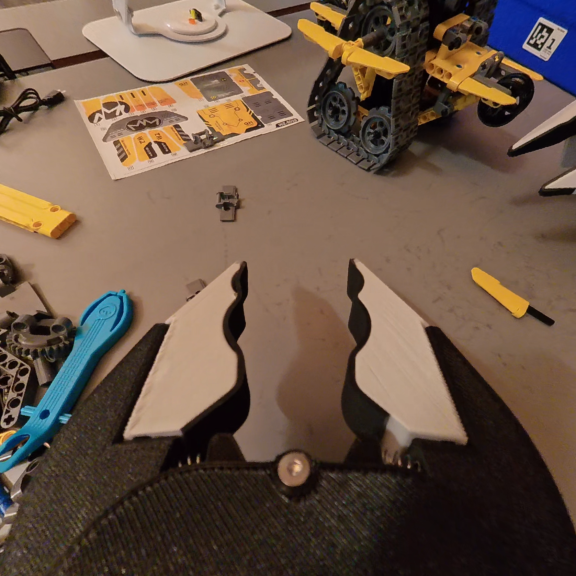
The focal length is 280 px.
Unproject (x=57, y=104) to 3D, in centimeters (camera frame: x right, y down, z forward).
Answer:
(-22.5, -18.0, 28.6)

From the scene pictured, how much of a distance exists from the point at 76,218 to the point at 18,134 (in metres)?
0.127

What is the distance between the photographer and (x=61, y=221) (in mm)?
206

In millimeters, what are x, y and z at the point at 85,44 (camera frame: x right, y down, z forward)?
(-239, -288, 346)

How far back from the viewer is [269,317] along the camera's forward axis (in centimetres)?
18.4

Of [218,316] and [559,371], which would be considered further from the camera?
[559,371]

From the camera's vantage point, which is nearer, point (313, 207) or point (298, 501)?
point (298, 501)

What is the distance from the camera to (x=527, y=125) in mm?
305

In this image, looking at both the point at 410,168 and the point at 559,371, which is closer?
the point at 559,371

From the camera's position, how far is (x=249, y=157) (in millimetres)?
261

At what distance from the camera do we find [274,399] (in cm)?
15.8

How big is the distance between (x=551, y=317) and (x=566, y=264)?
0.191 ft

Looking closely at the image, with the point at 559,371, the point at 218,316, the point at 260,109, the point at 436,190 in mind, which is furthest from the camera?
the point at 260,109

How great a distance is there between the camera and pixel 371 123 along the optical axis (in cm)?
24.2

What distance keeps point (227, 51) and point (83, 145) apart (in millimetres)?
214

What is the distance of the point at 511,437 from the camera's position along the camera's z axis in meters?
0.058

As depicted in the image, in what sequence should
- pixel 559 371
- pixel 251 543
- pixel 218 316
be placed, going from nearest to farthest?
pixel 251 543 < pixel 218 316 < pixel 559 371

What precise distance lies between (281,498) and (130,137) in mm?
315

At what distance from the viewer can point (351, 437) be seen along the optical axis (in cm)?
15.0

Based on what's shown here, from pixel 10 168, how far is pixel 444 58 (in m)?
0.357

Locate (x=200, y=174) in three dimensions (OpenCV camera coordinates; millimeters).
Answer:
(-75, -98, 247)

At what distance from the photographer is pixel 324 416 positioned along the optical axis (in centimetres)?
15.5

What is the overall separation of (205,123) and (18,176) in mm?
162
